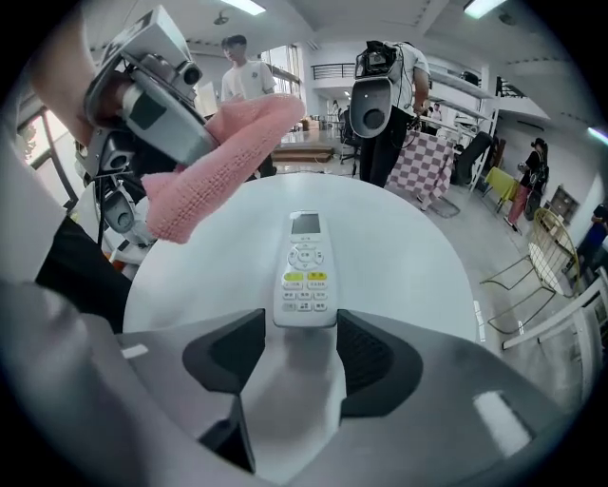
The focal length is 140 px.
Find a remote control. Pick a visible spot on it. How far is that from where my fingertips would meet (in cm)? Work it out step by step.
Where the fingertips would meet: at (293, 306), depth: about 10.7 cm
Remote control: at (304, 271), depth: about 12.9 cm
Forward = object depth - fingertip depth = 12.9 - 10.7 = 2.2 cm
Right of the fingertips: about 0.9 cm
Down from the fingertips: about -2.3 cm
Total distance = sqrt(forward^2 + right^2 + down^2) = sqrt(2.2^2 + 0.9^2 + (-2.3)^2) = 3.3 cm
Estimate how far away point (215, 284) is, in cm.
15.1
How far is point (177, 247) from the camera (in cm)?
20.4
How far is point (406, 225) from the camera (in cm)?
19.6
